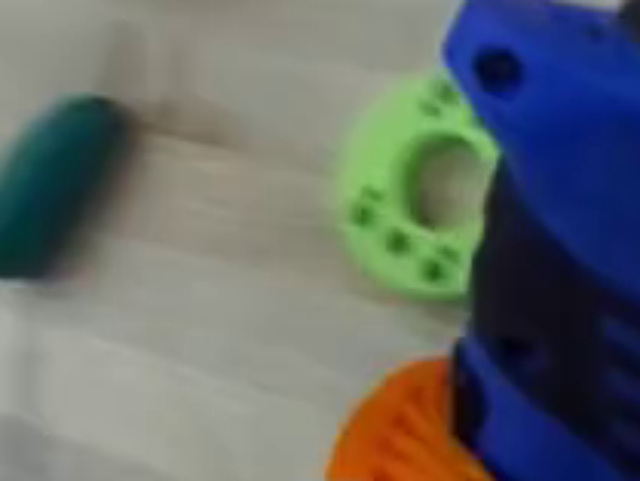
Prompt: Estimate depth: the dark green vegetable. Give it in m.
Response: 0.506 metres.

Prompt: depth of the point at (378, 59)
Give it in m.
Response: 0.477 metres.

Prompt: Estimate the distance between the camera and the point at (120, 439). Give it in m.
Response: 0.498 metres.

